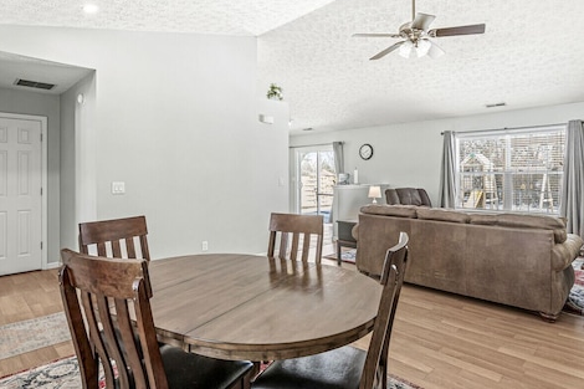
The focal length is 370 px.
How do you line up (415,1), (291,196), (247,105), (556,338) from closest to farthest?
(556,338)
(415,1)
(247,105)
(291,196)

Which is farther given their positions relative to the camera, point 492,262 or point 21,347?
point 492,262

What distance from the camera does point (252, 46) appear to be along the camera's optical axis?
4635 millimetres

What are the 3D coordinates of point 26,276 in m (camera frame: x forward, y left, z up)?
(4.66, 3.24, -0.99)

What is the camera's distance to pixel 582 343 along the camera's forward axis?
103 inches

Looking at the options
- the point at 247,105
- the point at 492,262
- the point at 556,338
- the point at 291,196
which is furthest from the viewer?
the point at 291,196

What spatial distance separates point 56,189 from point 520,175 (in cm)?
739

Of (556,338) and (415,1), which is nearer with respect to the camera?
(556,338)

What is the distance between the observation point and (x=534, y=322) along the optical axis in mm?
2997

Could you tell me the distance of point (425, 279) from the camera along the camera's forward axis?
12.4 feet

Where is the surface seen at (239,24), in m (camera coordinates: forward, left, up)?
(4.00, 0.58, 1.90)

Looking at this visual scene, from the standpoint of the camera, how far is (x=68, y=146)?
4717 mm

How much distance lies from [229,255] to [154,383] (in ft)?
3.89

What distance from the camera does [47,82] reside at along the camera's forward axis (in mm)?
4251

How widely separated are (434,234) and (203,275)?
8.63ft

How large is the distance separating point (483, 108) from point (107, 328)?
22.6 ft

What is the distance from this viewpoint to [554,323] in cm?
296

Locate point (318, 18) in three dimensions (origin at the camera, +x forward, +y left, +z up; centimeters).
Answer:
(438, -33, 218)

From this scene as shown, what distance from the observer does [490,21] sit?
4.05m

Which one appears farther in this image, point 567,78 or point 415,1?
point 567,78

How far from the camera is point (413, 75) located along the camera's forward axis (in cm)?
554

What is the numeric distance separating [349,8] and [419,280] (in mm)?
3149

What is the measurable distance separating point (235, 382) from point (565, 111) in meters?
6.75
